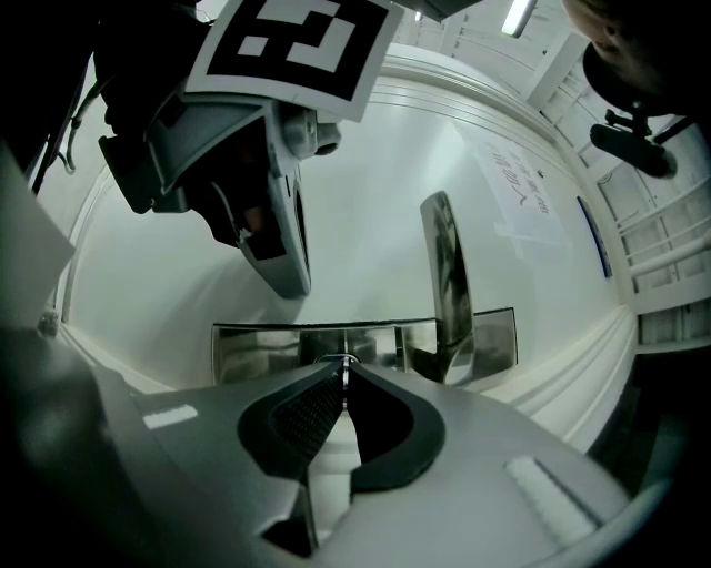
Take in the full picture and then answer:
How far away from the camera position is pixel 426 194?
188mm

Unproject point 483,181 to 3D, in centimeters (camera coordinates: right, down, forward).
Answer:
(20.7, -15.8, 20.5)

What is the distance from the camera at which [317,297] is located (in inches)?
5.98

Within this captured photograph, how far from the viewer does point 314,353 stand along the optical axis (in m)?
0.137

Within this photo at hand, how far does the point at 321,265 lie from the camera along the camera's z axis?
160 millimetres

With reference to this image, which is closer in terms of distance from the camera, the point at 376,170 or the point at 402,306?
the point at 402,306

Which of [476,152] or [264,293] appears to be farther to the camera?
[476,152]

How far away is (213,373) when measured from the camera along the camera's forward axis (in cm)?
12.6

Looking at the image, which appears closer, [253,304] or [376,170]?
[253,304]

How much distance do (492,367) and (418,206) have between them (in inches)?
7.83

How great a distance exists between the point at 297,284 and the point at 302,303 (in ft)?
0.099

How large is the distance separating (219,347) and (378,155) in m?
0.301

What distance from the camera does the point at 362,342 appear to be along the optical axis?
5.52 inches

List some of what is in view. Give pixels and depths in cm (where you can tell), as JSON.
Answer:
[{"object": "key", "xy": [346, 363]}, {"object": "door lock", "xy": [261, 354], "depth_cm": 13.4}]

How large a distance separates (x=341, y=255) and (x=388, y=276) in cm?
5.0

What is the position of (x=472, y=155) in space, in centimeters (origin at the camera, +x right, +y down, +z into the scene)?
(21.2, -22.3, 22.1)

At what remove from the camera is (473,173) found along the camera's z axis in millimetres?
208

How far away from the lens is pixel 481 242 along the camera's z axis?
0.176 m
